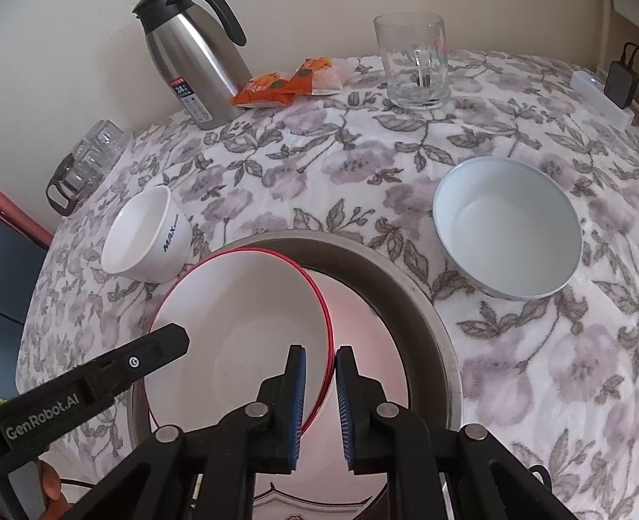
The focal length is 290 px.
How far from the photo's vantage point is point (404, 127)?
0.969 feet

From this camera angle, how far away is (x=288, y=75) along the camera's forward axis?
0.381 m

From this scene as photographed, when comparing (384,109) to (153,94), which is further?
(153,94)

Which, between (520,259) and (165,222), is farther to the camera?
(165,222)

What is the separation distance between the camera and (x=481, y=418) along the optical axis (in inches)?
6.12

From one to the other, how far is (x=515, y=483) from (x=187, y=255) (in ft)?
1.113

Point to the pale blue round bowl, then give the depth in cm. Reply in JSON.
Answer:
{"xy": [508, 228], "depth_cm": 19.0}

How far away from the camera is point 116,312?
31.1 centimetres

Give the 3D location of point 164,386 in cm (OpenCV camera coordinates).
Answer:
(-9.1, 7.3, 14.1)

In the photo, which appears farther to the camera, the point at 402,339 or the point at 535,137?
the point at 535,137

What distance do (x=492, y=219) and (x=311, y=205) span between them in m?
0.169

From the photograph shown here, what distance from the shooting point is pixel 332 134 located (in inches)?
12.81

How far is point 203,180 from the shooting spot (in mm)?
366

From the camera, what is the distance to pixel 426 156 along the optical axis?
0.887ft

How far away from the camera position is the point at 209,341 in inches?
7.02

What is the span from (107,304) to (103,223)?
0.663ft

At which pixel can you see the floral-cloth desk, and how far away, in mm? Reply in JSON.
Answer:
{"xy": [546, 370], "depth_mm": 152}

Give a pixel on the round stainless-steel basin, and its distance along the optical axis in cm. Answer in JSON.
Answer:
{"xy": [423, 322], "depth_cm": 14.6}

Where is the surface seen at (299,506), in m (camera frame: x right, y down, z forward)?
(-0.011, 0.145, 0.127)

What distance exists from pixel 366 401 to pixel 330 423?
84 mm
